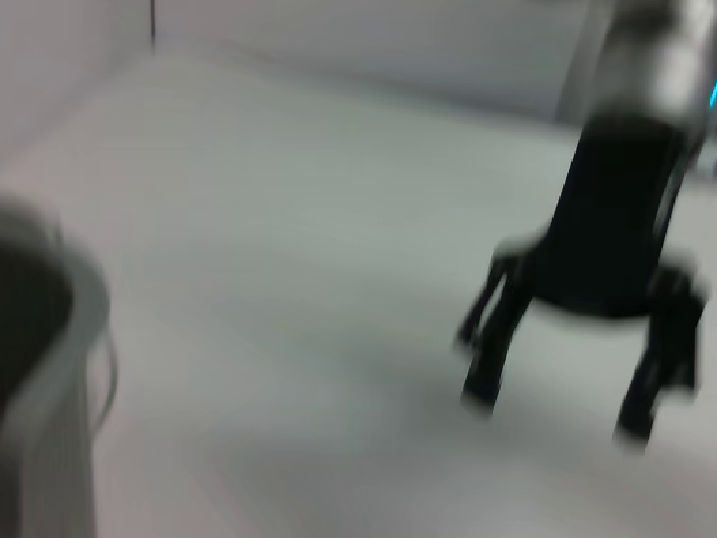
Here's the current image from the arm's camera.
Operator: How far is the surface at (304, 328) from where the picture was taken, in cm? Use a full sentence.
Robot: The depth of the surface at (304, 328) is 49.8 centimetres.
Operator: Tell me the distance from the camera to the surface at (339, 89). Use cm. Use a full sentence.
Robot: In this image, the depth of the surface at (339, 89) is roughly 74.3 centimetres.
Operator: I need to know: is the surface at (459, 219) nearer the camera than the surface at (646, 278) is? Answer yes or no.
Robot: no
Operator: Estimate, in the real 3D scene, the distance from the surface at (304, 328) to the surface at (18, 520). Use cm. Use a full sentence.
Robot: The estimated distance from the surface at (18, 520) to the surface at (304, 328) is 30.5 centimetres.
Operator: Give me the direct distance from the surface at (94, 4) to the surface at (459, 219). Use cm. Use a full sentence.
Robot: Measured point to point, the surface at (94, 4) and the surface at (459, 219) are 34.0 centimetres apart.
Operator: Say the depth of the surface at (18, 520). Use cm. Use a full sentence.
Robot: The depth of the surface at (18, 520) is 19.8 centimetres.
